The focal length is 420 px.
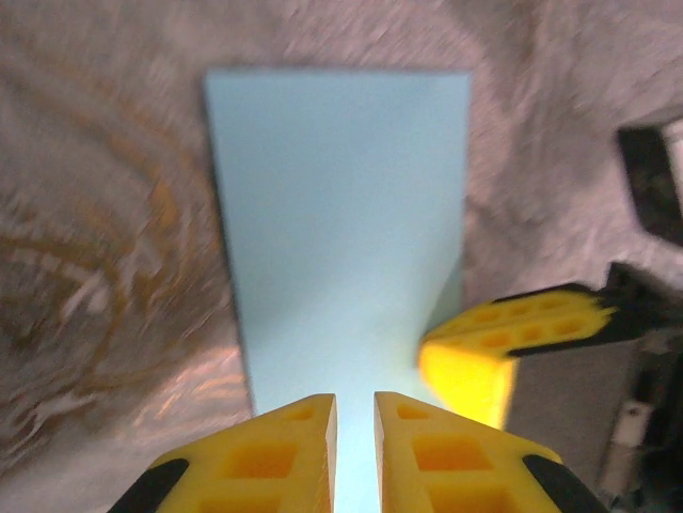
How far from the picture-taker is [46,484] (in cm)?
8.5

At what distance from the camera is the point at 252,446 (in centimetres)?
7.0

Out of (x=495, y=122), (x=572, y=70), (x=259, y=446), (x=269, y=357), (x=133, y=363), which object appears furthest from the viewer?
(x=572, y=70)

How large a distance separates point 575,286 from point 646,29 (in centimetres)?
19.9

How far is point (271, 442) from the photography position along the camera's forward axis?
0.070m

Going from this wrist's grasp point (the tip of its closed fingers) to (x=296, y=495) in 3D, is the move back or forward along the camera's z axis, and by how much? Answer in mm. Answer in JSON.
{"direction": "back", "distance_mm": 38}

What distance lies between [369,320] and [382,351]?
0.60 inches

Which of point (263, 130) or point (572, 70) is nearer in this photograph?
point (263, 130)

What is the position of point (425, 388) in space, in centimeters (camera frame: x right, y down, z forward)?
(3.2, 5.4, 17.2)

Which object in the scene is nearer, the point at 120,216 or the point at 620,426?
the point at 120,216

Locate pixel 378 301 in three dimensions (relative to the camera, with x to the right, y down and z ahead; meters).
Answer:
(0.011, 0.015, 0.142)

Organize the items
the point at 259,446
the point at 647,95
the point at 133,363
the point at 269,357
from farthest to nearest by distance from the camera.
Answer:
the point at 647,95, the point at 269,357, the point at 133,363, the point at 259,446

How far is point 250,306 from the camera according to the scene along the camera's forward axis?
0.355ft

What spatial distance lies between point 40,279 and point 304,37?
79 millimetres

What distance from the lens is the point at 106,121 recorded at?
0.257ft

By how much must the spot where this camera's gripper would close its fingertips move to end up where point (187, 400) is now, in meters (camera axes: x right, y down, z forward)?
(-0.040, 0.000, 0.009)

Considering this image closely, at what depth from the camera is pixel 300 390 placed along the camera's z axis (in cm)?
12.6

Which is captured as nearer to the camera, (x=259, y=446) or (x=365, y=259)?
(x=259, y=446)

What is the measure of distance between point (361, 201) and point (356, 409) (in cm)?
7.3

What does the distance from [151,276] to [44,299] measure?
1.9 centimetres

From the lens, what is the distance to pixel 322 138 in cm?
11.2

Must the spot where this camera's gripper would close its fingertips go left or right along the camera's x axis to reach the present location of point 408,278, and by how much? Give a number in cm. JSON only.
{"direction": "right", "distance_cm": 2.1}

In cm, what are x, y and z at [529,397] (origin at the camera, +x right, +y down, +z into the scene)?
(5.7, 4.4, 13.0)

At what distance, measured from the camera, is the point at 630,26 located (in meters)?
0.236

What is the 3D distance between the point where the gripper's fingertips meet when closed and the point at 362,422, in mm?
62

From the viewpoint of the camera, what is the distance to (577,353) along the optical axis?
12.3cm

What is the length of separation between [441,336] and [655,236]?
82 mm
